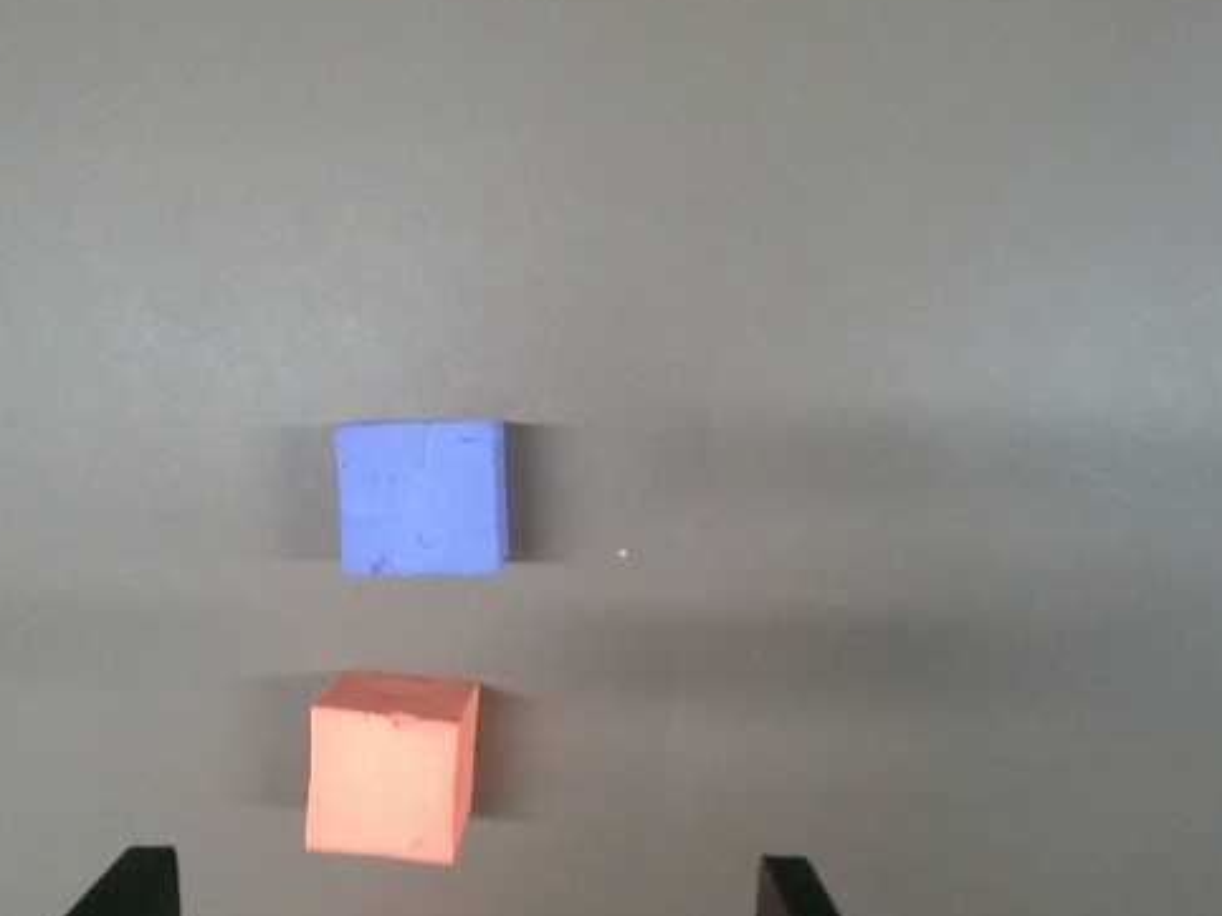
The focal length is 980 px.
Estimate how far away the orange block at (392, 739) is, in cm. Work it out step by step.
Actual size ≈ 7.6 cm
Edge pixels: (382, 857), (398, 676)
Size in pixels = √((398 − 382)² + (857 − 676)²) = 182 px
Depth = focal length × actual size ÷ size in pixels = 980 × 7.6 ÷ 182 = 40.9 cm
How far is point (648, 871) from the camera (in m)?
0.451
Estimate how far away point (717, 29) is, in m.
0.399
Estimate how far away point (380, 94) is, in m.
0.409
